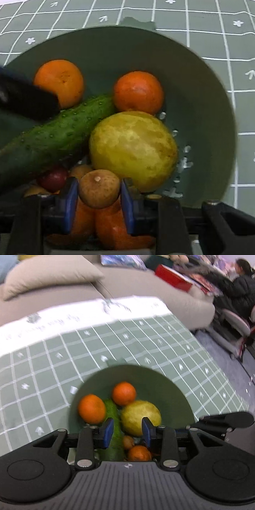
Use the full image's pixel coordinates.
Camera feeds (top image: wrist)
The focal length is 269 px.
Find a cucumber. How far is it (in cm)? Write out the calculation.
Position in the image: (46, 143)
Edge pixels: (35, 126), (56, 166)
Span in pixels = √((56 − 35)² + (166 − 126)²) = 45 px
Real span ≈ 3.5 cm
Distance from the camera = focal length × real span / span in pixels = 269 × 3.5 / 45 = 20.9 cm
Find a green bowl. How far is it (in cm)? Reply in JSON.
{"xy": [211, 107], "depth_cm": 18.1}
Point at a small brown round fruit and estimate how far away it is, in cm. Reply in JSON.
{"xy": [98, 188], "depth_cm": 14.2}
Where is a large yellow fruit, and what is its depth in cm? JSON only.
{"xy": [132, 149], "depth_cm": 18.0}
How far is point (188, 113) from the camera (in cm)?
21.0
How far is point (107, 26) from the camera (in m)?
0.22
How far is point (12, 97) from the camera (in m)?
0.11
